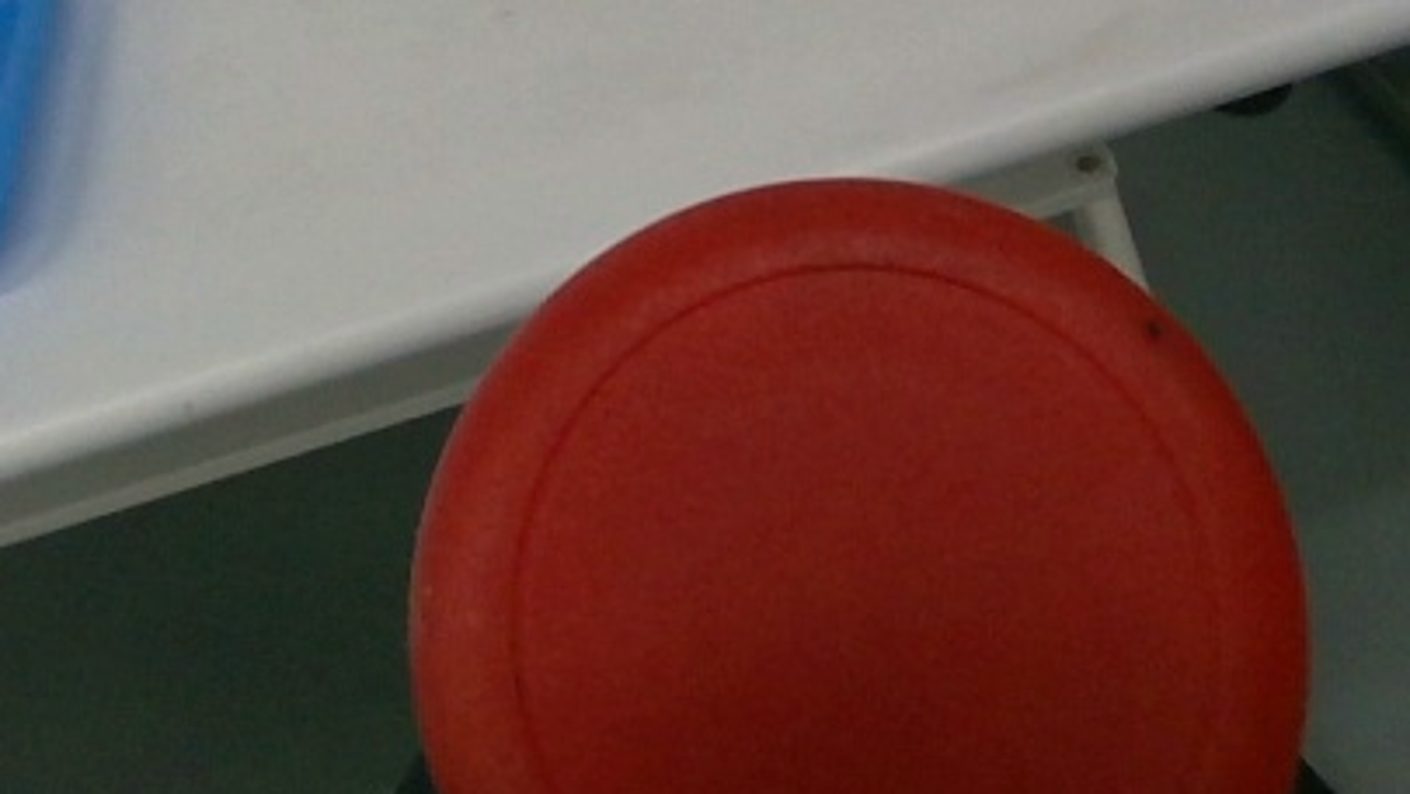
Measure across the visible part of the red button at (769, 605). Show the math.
True size ≈ 4.0 cm
Endpoints: (412, 605), (1307, 605)
Apparent size = 1307 - 412 = 895 px
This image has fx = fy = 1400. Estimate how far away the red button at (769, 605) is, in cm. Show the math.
Depth = focal length · true size / apparent size = 1400 · 4.0 / 895 = 6.3 cm
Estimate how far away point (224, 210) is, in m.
0.53
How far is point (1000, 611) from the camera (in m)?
0.06
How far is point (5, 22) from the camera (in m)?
0.67
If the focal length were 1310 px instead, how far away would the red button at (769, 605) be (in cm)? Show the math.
Depth = focal length · true size / apparent size = 1310 · 4.0 / 895 = 5.9 cm
